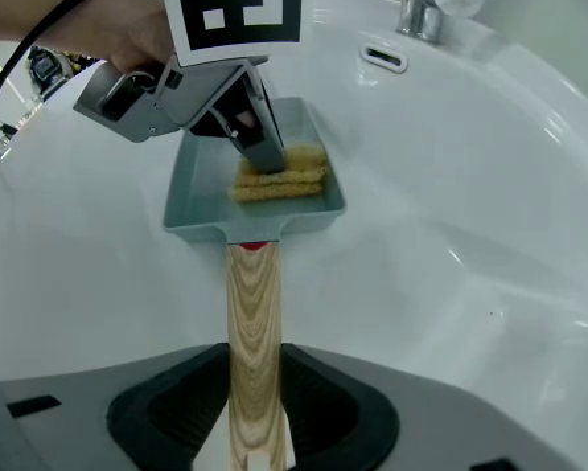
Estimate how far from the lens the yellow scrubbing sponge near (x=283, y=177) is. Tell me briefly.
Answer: 0.194 meters.
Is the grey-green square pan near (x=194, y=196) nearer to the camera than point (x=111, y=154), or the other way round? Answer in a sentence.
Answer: The grey-green square pan near (x=194, y=196) is in front.
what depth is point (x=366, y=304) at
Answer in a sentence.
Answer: It's 0.155 meters away.
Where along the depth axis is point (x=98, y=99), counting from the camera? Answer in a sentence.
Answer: It's roughly 0.070 meters from the lens.
